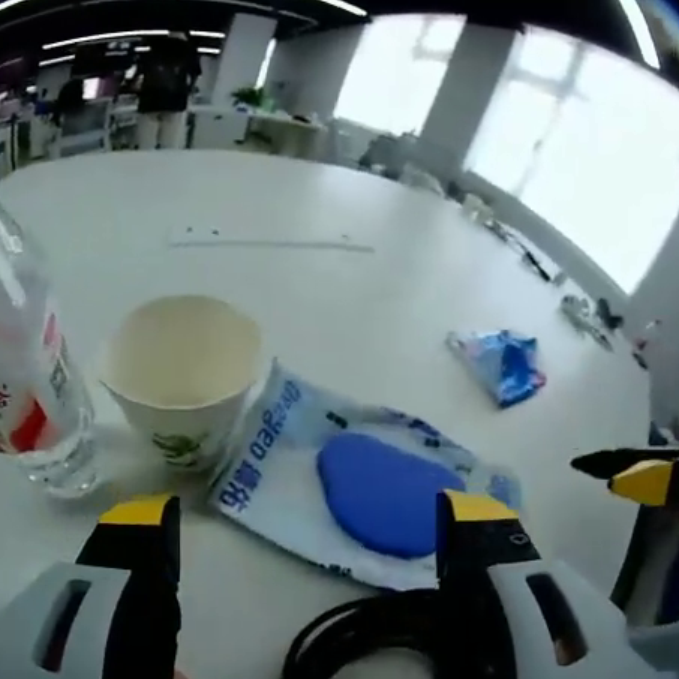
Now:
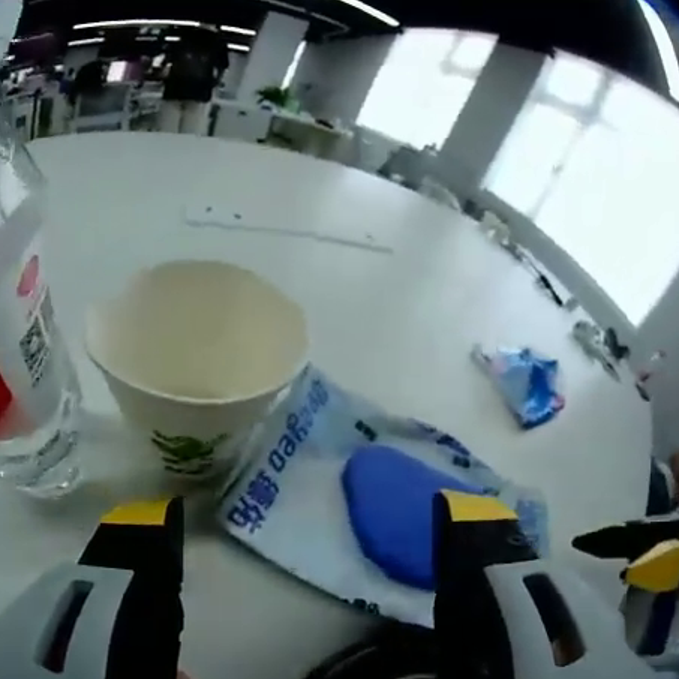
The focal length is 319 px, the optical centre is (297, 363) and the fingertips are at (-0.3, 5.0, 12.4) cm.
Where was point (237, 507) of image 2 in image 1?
[227, 490]
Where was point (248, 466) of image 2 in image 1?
[232, 458]
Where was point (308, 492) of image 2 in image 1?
[286, 477]
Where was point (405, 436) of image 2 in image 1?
[376, 423]
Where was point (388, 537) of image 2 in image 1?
[361, 512]
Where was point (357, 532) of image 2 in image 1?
[332, 509]
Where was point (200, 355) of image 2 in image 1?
[185, 370]
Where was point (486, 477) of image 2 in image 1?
[457, 455]
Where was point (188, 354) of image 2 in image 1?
[178, 370]
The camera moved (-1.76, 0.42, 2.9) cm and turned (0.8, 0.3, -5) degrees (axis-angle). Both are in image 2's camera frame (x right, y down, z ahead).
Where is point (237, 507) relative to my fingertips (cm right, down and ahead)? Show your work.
Match in image 1: (227, 490)
Lens distortion: too large to triangulate
Depth ≈ 12.4 cm
Right of the camera ≈ -2.5 cm
Down from the camera ≈ 6.1 cm
Offset = (right, down, depth) - fingertips = (-2.5, 6.1, 12.4) - (-0.3, 5.0, 12.4) = (-2.2, 1.1, 0.0) cm
Between the fingers? maybe
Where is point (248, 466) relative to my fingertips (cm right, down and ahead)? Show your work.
Match in image 1: (232, 458)
Lens distortion: small
Without the rotation = (232, 458) rotated by (-0.8, -0.3, 5) degrees = (222, 457)
Parallax in x = 222 - 248 = -26 px
Pixels from centre = 222 - 297 = -75 px
Depth = (focal length * move right - pixels from centre * move ahead) / parallax = (319 * (-1.76) - (-75) * 2.9) / (-26) = (-561.44 - (-217.5)) / (-26) = -343.94 / (-26) = 13.2 cm
Right of the camera ≈ -2.1 cm
Down from the camera ≈ 4.5 cm
Offset = (right, down, depth) - fingertips = (-2.1, 4.5, 13.2) - (-0.3, 5.0, 12.4) = (-1.8, -0.5, 0.8) cm
Between the fingers? maybe
